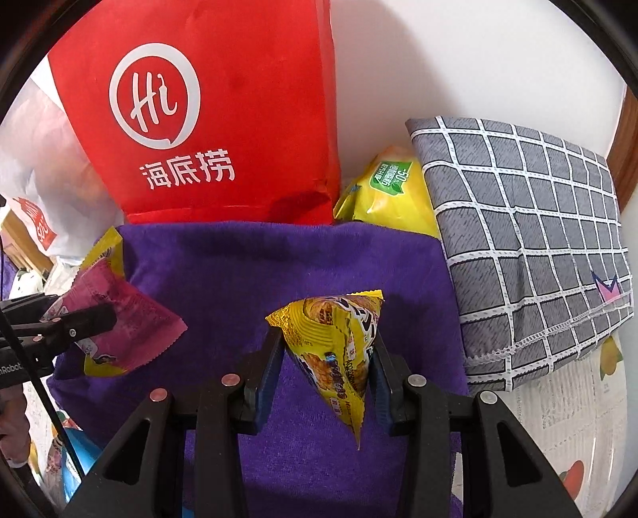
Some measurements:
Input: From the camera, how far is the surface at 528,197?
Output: Roughly 159 millimetres.
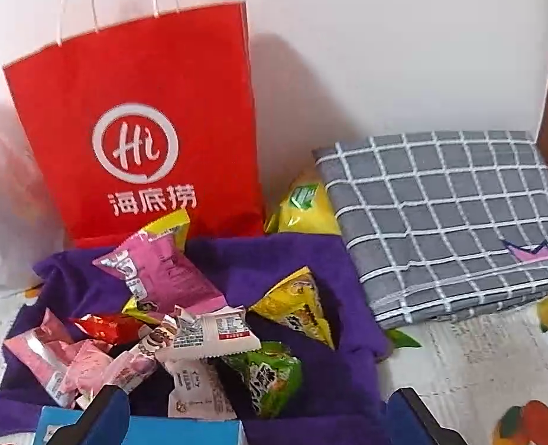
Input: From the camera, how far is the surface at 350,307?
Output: Roughly 308 millimetres.
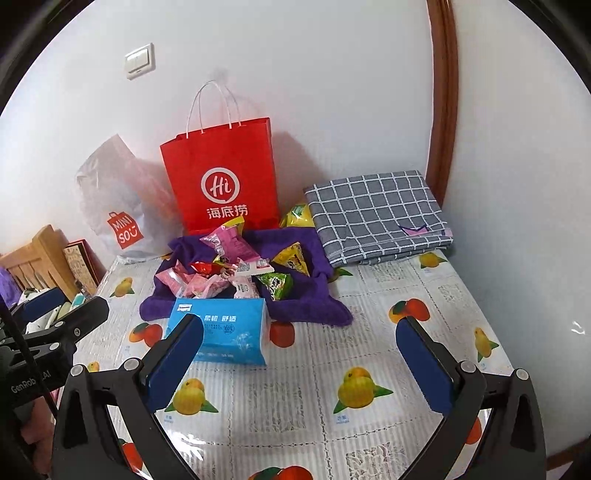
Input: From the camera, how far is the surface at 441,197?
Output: Roughly 594 millimetres.
